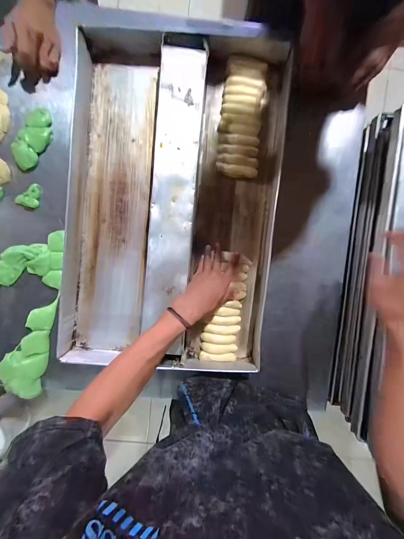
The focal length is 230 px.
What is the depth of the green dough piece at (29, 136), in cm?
53.1
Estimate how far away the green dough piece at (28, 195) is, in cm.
54.6
